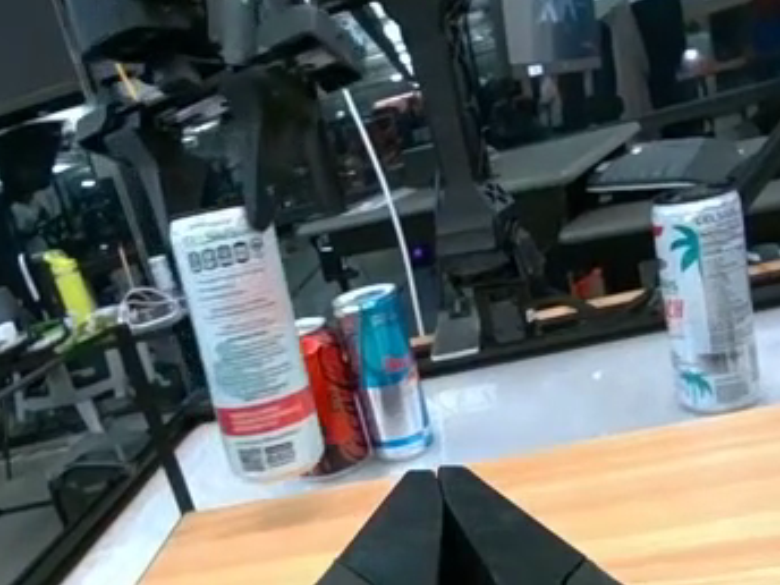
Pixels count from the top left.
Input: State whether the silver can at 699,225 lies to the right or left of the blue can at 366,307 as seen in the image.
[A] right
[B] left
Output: [A] right
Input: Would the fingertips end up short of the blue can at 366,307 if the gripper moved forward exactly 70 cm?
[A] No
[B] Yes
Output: [A] No
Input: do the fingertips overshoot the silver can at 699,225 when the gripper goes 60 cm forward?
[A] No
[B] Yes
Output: [B] Yes
